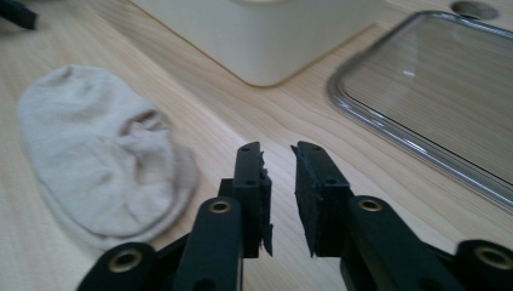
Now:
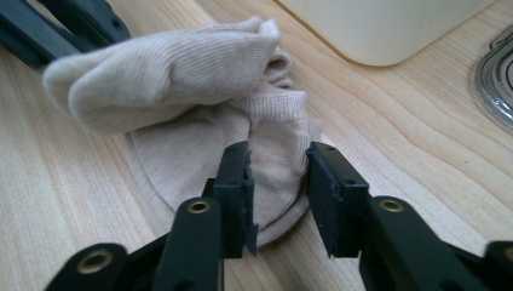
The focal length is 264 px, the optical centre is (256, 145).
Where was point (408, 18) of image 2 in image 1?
[267, 55]
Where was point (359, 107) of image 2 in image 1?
[254, 111]
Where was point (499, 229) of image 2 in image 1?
hidden
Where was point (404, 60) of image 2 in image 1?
[282, 80]
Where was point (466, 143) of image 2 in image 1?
[318, 124]
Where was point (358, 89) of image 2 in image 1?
[254, 100]
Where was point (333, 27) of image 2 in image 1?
[234, 65]
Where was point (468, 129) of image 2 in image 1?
[321, 115]
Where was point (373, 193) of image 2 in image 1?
hidden
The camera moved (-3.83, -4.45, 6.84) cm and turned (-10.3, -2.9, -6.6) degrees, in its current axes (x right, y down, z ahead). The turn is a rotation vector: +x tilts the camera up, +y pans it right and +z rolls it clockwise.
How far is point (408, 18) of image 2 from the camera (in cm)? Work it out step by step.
Match in image 1: (267, 55)
Lens distortion: small
Without the rotation = (267, 55) rotated by (10.3, 2.9, 6.6) degrees = (296, 0)
Parallax in x = 296 - 408 = -112 px
Pixels from centre = 296 - 256 = 40 px
Depth = (focal length * move right - pixels from centre * move ahead) / parallax = (264 * (-3.83) - 40 * 6.84) / (-112) = (-1011.12 - 273.6) / (-112) = -1284.72 / (-112) = 11.5 cm
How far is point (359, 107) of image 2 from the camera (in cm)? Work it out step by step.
Match in image 1: (254, 111)
Lens distortion: small
Without the rotation = (254, 111) rotated by (10.3, 2.9, 6.6) degrees = (274, 62)
Parallax in x = 274 - 359 = -85 px
Pixels from centre = 274 - 256 = 18 px
Depth = (focal length * move right - pixels from centre * move ahead) / parallax = (264 * (-3.83) - 18 * 6.84) / (-85) = (-1011.12 - 123.12) / (-85) = -1134.24 / (-85) = 13.3 cm
